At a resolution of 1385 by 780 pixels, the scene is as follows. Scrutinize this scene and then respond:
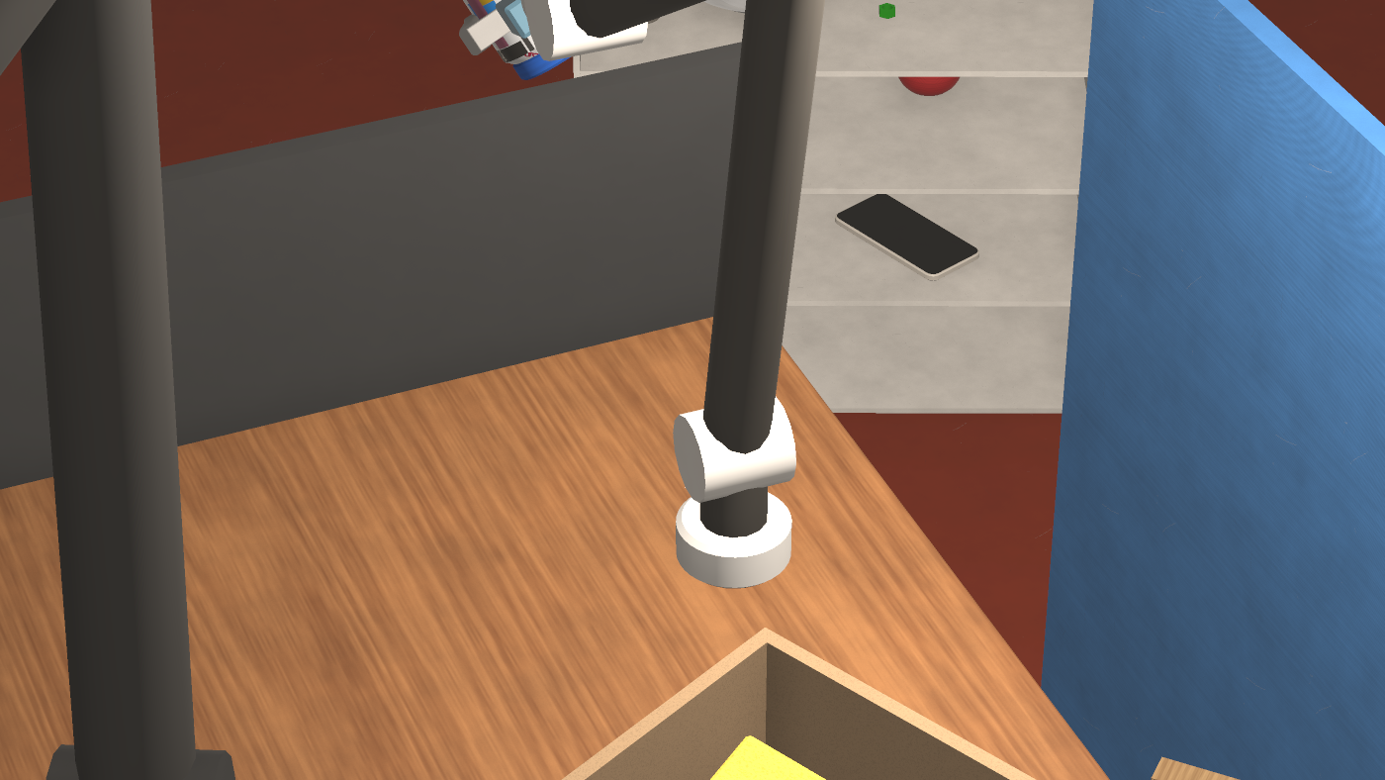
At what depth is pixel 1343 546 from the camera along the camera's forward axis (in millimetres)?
2521

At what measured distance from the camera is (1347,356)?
8.039ft

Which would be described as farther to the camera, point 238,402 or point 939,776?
point 238,402

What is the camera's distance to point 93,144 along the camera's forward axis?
5.984ft

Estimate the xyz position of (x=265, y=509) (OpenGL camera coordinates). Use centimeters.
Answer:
(-30.6, -8.5, -250.0)

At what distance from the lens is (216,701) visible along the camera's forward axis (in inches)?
91.88

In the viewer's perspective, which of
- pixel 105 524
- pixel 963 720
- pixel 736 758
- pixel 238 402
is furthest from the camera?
pixel 238 402

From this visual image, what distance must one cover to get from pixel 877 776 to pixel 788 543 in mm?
289

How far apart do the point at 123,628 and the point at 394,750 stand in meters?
0.382

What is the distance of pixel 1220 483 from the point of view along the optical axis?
268.2cm

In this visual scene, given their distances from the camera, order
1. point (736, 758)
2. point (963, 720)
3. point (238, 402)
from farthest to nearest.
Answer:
point (238, 402) → point (963, 720) → point (736, 758)

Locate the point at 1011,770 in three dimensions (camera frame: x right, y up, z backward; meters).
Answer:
(0.192, -0.229, -2.102)

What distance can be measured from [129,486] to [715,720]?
17.78 inches

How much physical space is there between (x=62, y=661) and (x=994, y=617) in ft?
4.296

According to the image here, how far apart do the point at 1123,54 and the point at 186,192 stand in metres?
0.729

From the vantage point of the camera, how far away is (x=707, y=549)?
241.1 centimetres

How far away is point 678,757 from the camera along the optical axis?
217.0cm

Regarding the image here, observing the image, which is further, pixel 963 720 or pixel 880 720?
pixel 963 720

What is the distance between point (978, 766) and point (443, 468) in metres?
0.581

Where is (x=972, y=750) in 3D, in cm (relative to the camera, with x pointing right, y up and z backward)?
(17.0, -21.8, -211.6)

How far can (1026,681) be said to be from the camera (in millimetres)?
2349

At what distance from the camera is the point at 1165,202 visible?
2658mm
